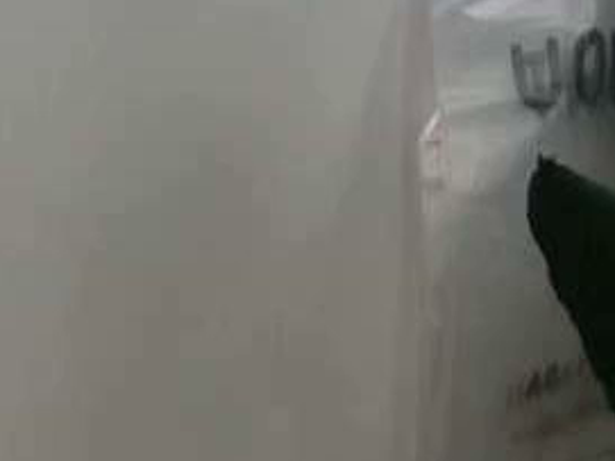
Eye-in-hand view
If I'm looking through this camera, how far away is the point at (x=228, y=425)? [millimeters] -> Estimated at 492mm.
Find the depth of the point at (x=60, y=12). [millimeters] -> I'd estimate 417mm.
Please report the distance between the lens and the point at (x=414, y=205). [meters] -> The depth is 0.479m.
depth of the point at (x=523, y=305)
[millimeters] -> Its depth is about 421mm.
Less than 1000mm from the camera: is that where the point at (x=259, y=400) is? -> Yes
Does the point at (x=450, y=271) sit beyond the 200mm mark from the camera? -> Yes
